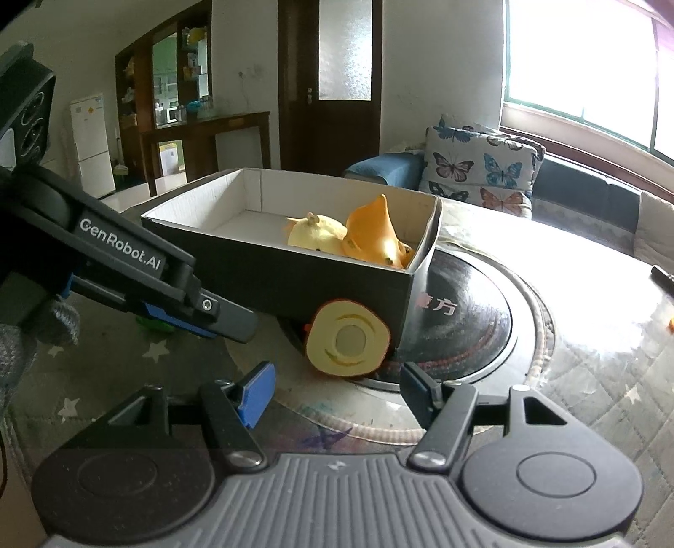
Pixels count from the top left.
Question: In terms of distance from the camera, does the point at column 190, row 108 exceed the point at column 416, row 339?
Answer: Yep.

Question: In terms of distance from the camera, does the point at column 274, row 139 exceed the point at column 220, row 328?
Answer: Yep.

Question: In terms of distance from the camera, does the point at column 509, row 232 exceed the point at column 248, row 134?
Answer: Nope.

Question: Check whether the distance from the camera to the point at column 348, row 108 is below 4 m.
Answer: Yep.

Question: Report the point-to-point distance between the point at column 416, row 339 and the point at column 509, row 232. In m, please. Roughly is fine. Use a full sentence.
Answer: In the real scene, the point at column 416, row 339 and the point at column 509, row 232 are separated by 0.3 m, point to point.

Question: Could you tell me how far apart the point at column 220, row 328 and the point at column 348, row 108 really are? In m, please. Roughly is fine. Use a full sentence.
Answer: A straight line from the point at column 220, row 328 to the point at column 348, row 108 would be 2.4 m long.

